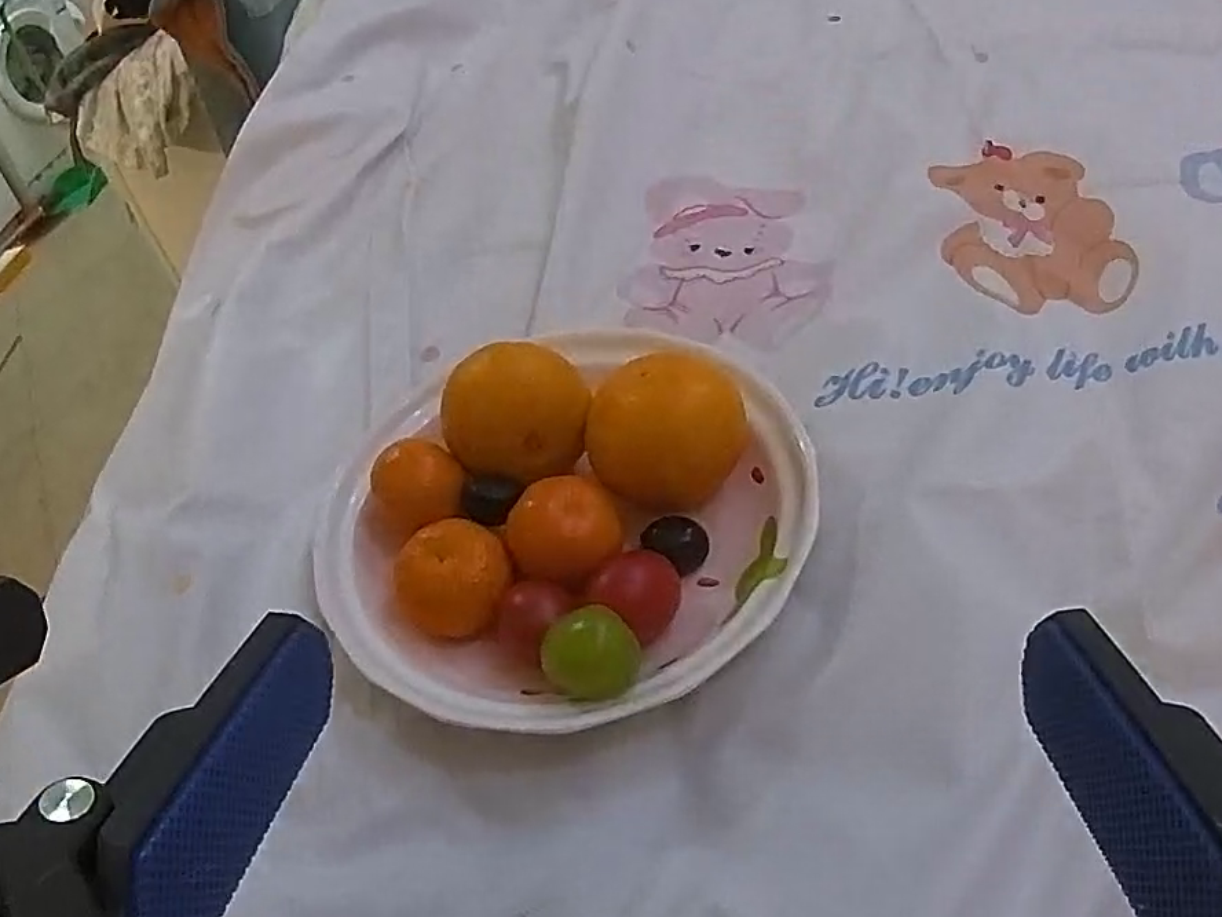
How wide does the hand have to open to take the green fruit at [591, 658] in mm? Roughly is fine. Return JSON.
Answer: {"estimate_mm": 31}
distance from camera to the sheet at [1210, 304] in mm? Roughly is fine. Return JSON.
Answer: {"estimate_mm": 347}
